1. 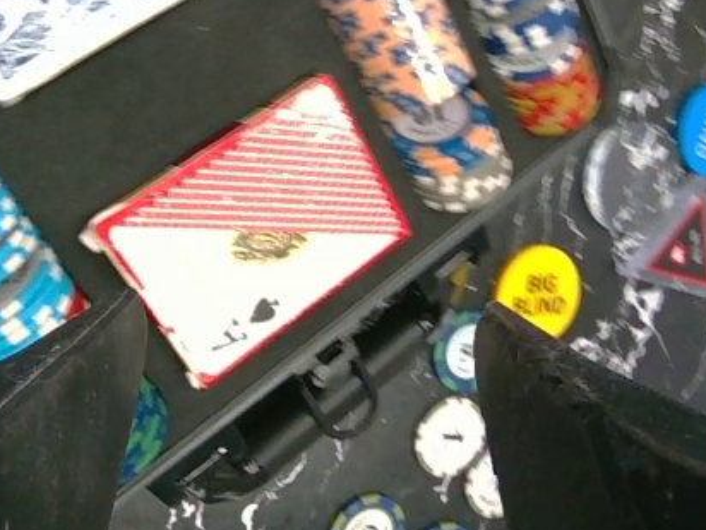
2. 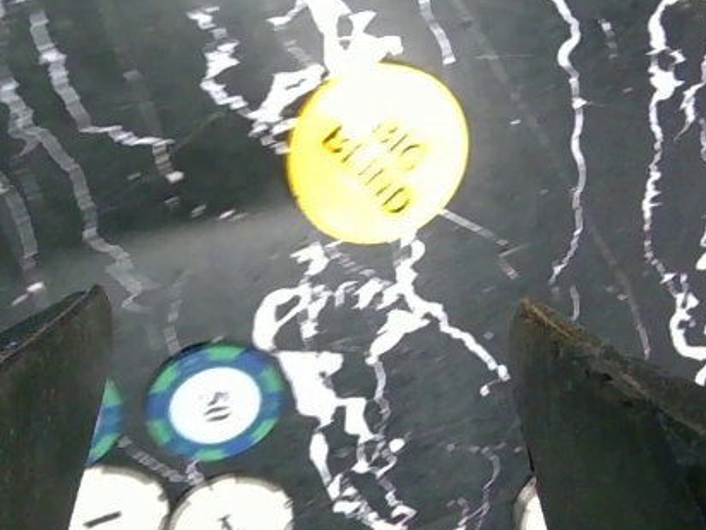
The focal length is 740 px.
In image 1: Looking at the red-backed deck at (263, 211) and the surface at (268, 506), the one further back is the surface at (268, 506).
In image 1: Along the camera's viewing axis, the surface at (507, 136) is 28.7 cm out.
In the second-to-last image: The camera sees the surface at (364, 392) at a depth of 31.7 cm.
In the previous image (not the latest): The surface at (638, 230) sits 39.3 cm from the camera.
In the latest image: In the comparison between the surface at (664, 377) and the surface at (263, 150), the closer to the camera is the surface at (664, 377).
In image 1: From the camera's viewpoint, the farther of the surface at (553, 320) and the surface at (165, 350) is the surface at (553, 320).
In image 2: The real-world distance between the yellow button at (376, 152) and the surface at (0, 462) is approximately 13.4 cm.
